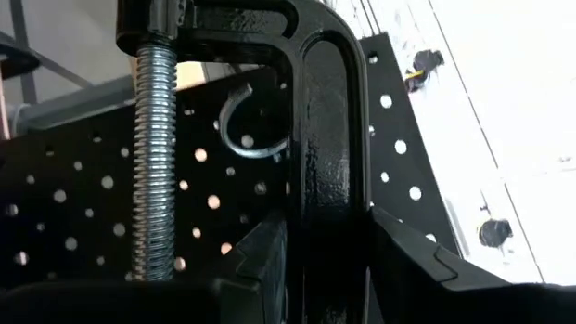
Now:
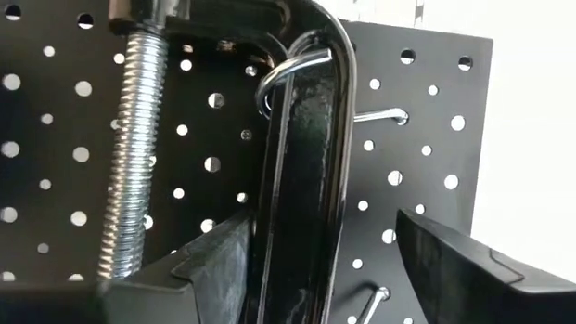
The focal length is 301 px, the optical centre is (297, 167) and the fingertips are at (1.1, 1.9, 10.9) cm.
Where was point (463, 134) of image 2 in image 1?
[408, 156]
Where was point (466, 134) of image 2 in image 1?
[410, 156]
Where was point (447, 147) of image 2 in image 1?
[400, 170]
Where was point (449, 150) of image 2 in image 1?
[403, 173]
